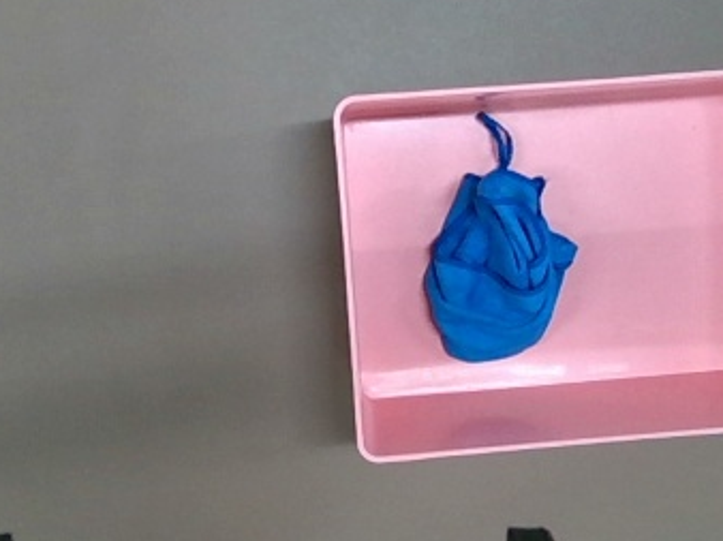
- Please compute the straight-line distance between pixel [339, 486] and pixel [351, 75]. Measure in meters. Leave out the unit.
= 0.318
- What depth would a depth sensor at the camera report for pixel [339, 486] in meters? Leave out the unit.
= 0.658
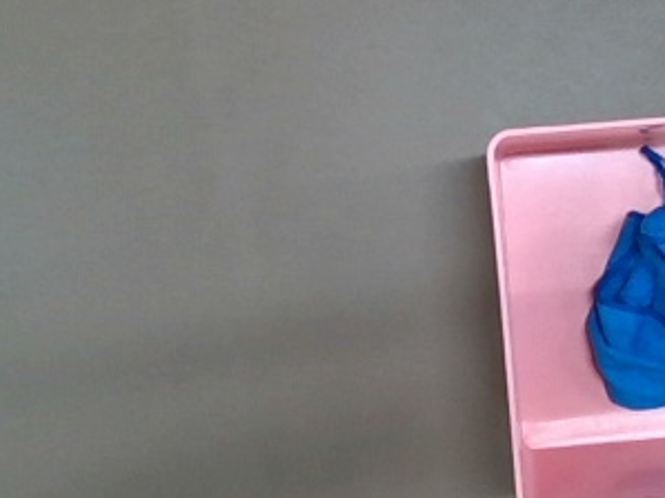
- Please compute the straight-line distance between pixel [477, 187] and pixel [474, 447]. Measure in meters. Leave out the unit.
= 0.190
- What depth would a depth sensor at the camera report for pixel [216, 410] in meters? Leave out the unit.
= 0.645
